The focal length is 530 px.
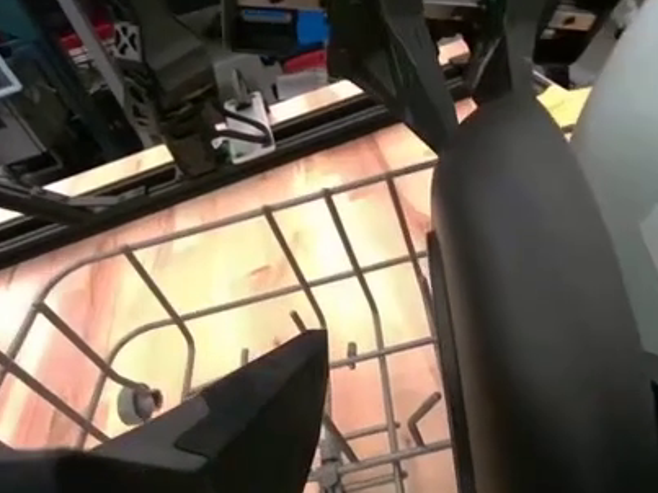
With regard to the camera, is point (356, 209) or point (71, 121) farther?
point (71, 121)

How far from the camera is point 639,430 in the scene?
0.209 feet

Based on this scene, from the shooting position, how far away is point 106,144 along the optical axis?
86.48 inches

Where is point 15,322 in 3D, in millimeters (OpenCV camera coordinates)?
(-296, 73, 552)

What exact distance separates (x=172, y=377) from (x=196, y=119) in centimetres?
27.6

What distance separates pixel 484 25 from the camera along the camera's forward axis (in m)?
0.244

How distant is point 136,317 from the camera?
1.610ft

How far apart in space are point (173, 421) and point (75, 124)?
2273 mm

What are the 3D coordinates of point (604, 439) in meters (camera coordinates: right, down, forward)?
(0.036, 0.025, 0.064)

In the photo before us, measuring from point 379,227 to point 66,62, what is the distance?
191.6 cm

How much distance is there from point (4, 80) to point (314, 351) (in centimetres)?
214.0

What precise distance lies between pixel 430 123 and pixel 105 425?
329 mm

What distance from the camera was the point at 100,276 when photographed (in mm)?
567

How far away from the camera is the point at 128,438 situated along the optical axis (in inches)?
2.57

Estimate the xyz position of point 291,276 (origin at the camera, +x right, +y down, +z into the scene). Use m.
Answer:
(-0.030, 0.026, 0.463)

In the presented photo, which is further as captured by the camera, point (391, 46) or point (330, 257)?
point (330, 257)

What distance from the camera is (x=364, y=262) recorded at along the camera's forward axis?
17.57 inches

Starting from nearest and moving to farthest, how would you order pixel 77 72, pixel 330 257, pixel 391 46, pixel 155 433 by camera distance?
pixel 155 433 < pixel 391 46 < pixel 330 257 < pixel 77 72

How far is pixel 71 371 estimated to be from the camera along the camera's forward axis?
0.463 m

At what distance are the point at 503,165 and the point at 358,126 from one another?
548 mm

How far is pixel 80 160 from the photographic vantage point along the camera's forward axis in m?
2.183

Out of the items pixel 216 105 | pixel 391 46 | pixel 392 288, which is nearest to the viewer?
pixel 391 46

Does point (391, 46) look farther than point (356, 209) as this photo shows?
No
